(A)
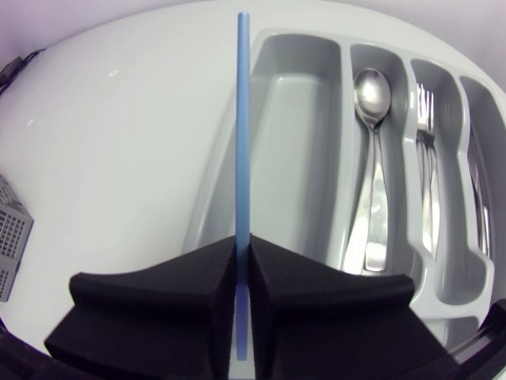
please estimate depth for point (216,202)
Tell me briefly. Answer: About 153 millimeters.
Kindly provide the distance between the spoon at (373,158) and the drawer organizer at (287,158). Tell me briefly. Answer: Roughly 78 millimeters in a straight line.
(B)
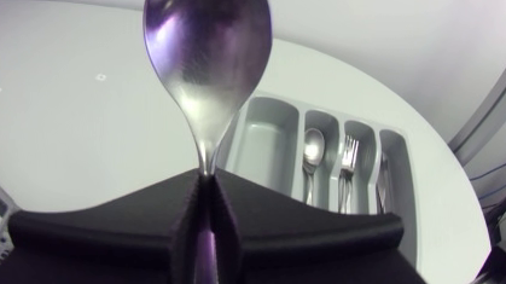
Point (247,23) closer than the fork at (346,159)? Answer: Yes
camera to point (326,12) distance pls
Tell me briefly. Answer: 569 millimeters.
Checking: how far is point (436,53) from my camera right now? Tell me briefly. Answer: 586 millimeters, roughly.
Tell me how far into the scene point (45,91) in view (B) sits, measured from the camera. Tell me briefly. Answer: About 388 millimeters from the camera.
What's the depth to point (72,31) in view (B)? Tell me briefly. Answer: Somewhere near 504 millimeters.
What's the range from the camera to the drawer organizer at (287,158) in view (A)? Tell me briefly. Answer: 208 millimeters.
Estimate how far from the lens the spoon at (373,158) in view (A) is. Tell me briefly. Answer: It's roughly 190 millimeters from the lens.
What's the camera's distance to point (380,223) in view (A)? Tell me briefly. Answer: Its depth is about 171 millimeters.
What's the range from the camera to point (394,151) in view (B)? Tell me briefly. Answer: Point (394,151) in view (B) sits about 429 millimeters away.
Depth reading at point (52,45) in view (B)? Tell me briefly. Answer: About 463 millimeters from the camera.
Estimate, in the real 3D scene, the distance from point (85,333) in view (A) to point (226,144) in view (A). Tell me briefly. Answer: It comes to 140 millimeters.
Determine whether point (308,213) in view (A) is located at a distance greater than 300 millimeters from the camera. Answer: No
